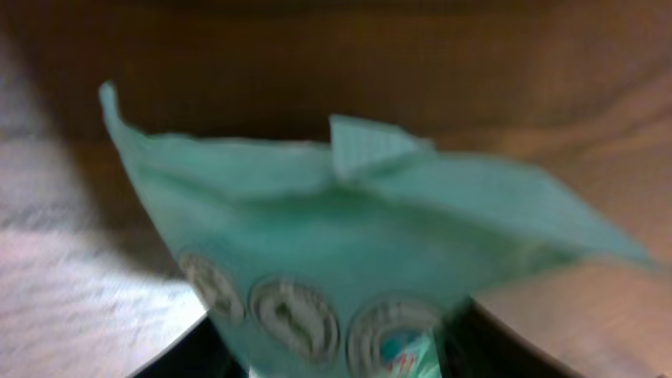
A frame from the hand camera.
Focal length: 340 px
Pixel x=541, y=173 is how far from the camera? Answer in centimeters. roughly 12.2 cm
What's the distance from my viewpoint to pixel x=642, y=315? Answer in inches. roughly 11.0 in
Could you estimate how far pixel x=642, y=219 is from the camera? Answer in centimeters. roughly 17.8 cm
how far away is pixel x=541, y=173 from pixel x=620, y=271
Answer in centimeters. roughly 14.5 cm
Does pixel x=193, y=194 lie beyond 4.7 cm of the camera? yes
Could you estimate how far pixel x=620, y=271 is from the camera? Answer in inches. roughly 8.2 in
